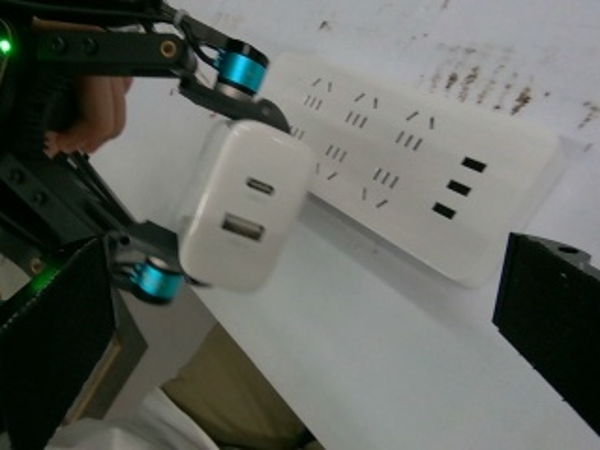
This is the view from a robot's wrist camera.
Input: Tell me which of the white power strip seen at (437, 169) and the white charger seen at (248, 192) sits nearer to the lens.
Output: white charger
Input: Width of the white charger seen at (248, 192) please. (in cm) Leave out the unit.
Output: 3
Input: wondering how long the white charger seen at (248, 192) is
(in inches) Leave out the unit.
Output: 2
